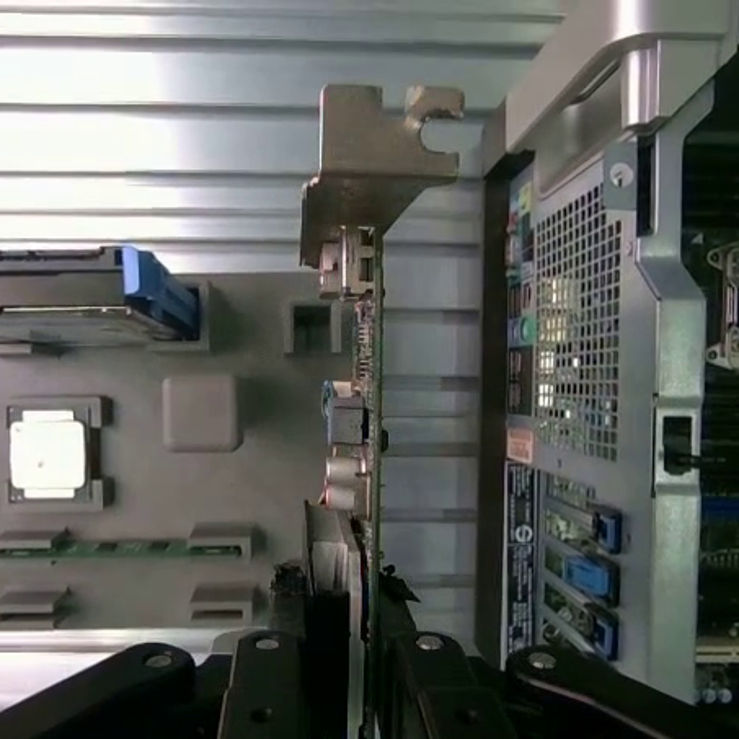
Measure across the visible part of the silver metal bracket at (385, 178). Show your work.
Actual size ≈ 2.3 cm
Endpoints: (318, 173), (447, 183)
Size in pixels = √((447 - 318)² + (183 - 173)²) = 129 px
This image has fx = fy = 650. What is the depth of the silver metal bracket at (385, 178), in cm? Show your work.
Depth = focal length × actual size / size in pixels = 650 × 2.3 / 129 = 11.6 cm
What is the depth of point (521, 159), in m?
0.332
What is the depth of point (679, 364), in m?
0.215
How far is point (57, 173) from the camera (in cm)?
37.9
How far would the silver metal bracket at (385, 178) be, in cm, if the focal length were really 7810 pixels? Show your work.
Depth = focal length × actual size / size in pixels = 7810 × 2.3 / 129 = 139.2 cm
